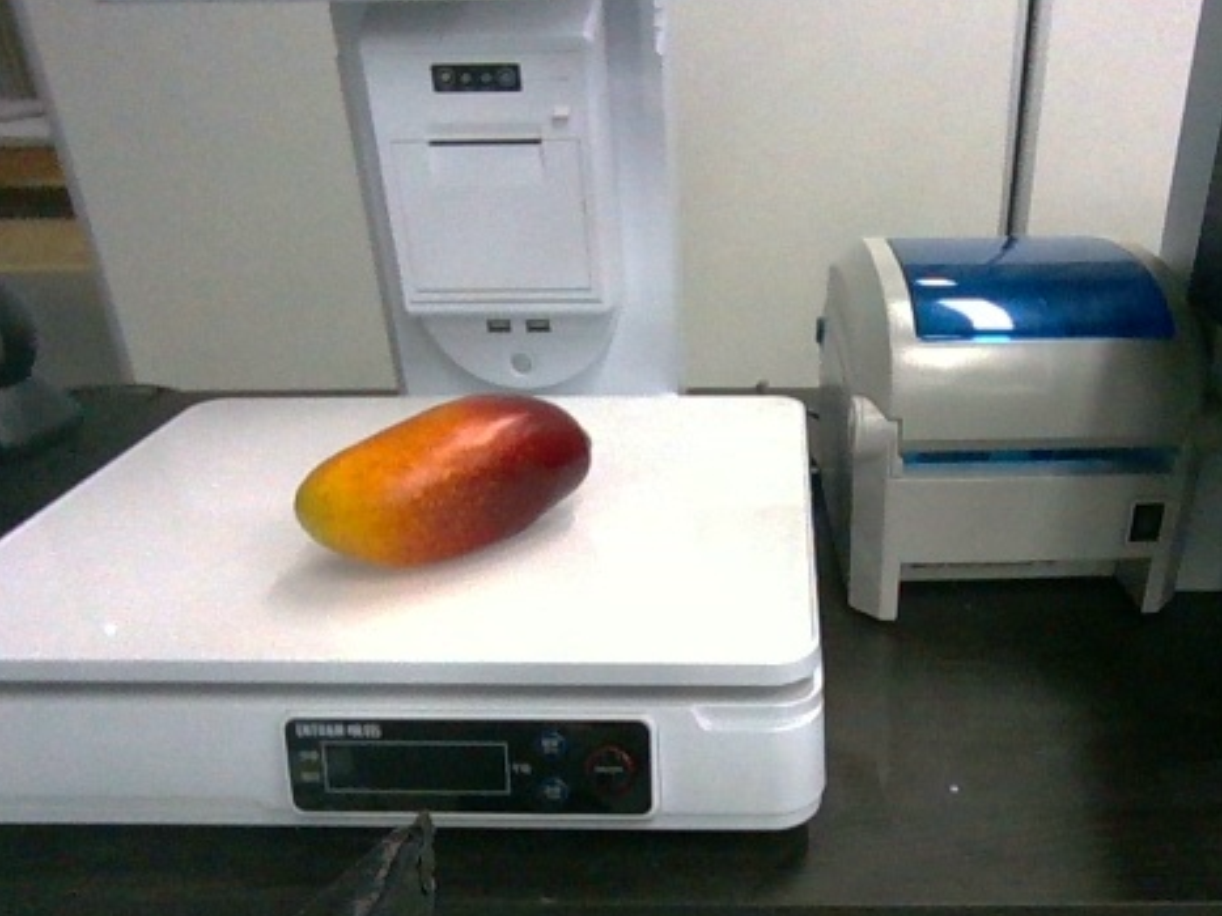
The breadth of the mango is about 56 mm.
The range from the camera to the white label printer is 496 mm.
Measured from the camera, the farther of the blue lid and the scale at pixel (349, 718) is the blue lid.
The distance between the lens and the mango is 403 mm.
Measured along its longest side, the mango is about 111 mm.
